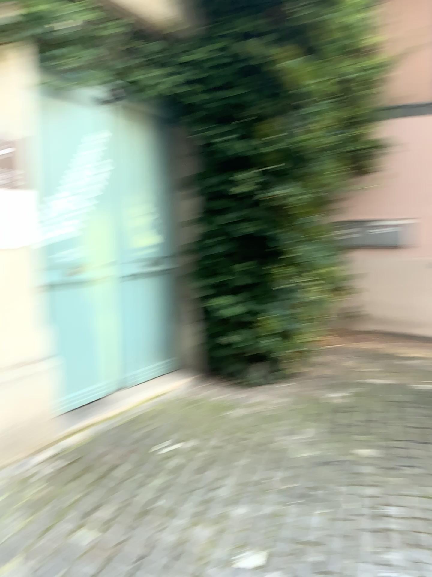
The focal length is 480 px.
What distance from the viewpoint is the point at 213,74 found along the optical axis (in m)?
3.48

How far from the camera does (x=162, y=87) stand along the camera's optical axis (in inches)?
127

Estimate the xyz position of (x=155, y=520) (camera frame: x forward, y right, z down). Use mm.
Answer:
(2008, -252, 1001)

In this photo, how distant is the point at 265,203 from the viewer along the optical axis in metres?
3.72

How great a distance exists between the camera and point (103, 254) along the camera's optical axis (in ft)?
11.0

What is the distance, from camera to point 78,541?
6.20ft

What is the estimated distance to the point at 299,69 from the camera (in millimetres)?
3377

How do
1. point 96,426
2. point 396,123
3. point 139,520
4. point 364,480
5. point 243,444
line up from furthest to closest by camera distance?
point 396,123
point 96,426
point 243,444
point 364,480
point 139,520

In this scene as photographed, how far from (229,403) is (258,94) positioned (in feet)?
7.36

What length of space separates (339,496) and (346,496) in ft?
0.11

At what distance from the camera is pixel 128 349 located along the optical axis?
136 inches

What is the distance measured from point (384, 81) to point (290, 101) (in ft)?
2.87

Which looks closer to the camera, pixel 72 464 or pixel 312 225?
pixel 72 464

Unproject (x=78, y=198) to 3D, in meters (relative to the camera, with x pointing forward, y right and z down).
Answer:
(3.30, -0.94, -0.58)

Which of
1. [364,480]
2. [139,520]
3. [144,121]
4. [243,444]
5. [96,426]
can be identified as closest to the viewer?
[139,520]

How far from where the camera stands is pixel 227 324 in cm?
395

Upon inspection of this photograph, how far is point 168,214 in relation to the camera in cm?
351

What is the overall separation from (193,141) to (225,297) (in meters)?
1.21

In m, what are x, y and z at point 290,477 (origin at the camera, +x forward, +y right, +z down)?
(2.40, 0.38, 0.98)

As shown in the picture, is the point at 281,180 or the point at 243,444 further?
the point at 281,180

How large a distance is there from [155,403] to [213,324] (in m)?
0.84

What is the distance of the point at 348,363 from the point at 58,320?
104 inches

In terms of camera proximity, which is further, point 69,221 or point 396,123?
point 396,123
